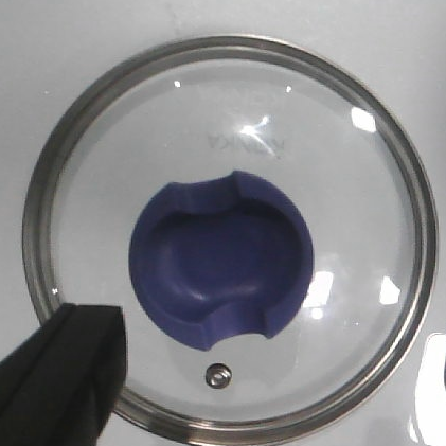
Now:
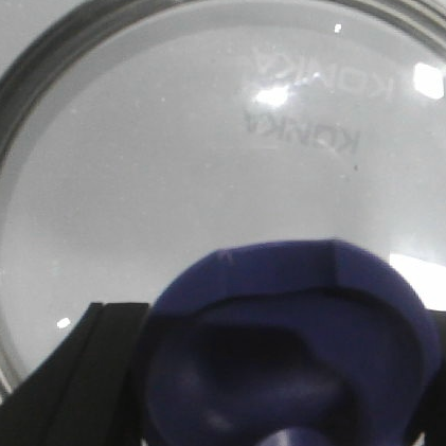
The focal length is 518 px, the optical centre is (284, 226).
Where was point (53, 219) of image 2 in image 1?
[90, 212]
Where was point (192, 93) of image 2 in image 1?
[175, 125]
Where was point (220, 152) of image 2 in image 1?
[195, 161]
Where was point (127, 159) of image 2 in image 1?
[136, 169]
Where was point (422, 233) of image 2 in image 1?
[333, 207]
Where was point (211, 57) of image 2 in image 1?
[186, 103]
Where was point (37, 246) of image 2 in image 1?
[80, 230]
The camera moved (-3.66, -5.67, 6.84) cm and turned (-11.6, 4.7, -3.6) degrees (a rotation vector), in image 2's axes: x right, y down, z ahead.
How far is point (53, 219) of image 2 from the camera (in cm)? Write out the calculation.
Same point in image 1: (90, 212)
Lens distortion: small
With the camera's turn undone = (90, 212) rotated by (11.6, -4.7, 3.6) degrees = (38, 88)
Parallax in y = 88 - 219 = -131 px
Pixels from centre = 88 - 226 = -138 px
Depth = (focal length · move down - pixels from centre · move ahead) / parallax = (518 · (-5.67) - (-138) · 6.84) / (-131) = (-2937.06 - (-943.92)) / (-131) = -1993.14 / (-131) = 15.2 cm
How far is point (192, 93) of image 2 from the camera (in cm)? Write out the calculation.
Same point in image 1: (175, 125)
Lens distortion: small
With the camera's turn undone = (175, 125) rotated by (11.6, -4.7, 3.6) degrees = (132, -2)
Parallax in y = -2 - 93 = -95 px
Pixels from centre = -2 - 226 = -228 px
Depth = (focal length · move down - pixels from centre · move ahead) / parallax = (518 · (-5.67) - (-228) · 6.84) / (-95) = (-2937.06 - (-1559.52)) / (-95) = -1377.54 / (-95) = 14.5 cm
